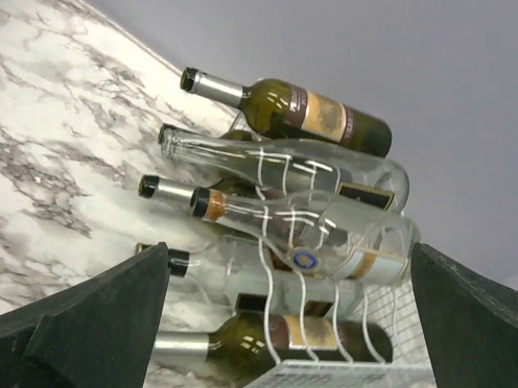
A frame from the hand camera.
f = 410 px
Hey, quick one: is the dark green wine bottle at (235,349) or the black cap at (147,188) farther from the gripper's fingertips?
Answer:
black cap
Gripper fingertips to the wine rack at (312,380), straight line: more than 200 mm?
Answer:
yes
